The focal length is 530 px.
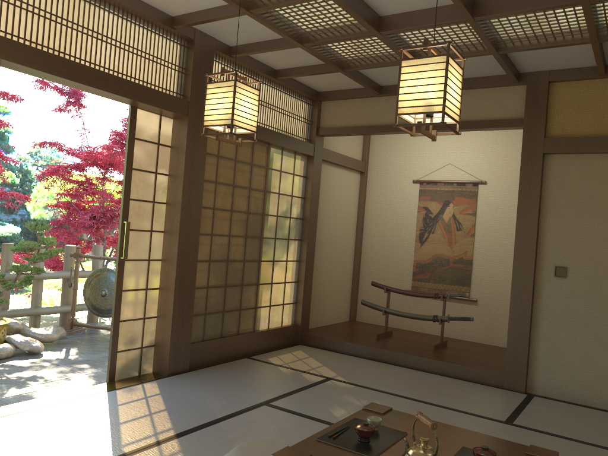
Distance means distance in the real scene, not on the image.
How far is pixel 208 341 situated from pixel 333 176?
283cm

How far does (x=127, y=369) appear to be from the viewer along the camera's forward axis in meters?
4.39

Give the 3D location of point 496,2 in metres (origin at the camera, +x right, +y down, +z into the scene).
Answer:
(1.32, -1.55, 3.61)

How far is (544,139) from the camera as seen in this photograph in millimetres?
4865

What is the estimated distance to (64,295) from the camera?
6717 mm

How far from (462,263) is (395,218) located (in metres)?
1.09

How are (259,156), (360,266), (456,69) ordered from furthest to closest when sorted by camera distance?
(360,266) → (259,156) → (456,69)

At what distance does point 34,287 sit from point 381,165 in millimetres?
4716

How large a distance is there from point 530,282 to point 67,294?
17.9ft

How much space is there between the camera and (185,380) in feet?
14.5

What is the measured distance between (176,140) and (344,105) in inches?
90.7

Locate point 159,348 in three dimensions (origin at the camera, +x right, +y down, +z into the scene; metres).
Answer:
(-1.25, 1.05, 4.56)

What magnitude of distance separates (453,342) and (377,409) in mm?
3719

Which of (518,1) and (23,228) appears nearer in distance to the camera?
(518,1)

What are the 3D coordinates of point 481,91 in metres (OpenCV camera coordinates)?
(1.78, -1.36, 5.27)

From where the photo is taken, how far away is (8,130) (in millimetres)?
9357

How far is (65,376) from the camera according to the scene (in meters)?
4.62

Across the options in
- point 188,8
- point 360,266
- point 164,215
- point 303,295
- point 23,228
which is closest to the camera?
point 188,8

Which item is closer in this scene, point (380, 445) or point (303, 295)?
point (380, 445)

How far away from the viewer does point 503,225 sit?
21.0ft

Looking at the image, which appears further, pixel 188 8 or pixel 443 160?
pixel 443 160

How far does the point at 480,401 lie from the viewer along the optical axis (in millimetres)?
4470

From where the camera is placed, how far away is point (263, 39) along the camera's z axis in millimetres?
4666
